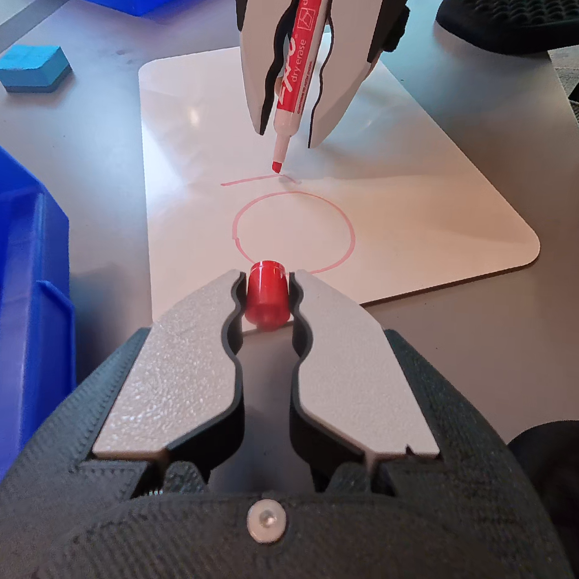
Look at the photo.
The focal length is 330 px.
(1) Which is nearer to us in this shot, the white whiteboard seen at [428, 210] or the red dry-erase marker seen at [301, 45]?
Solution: the red dry-erase marker
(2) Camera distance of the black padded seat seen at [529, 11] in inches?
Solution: about 13.4 inches
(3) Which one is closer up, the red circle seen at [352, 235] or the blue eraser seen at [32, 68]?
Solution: the red circle
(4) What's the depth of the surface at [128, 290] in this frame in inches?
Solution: about 7.3 inches
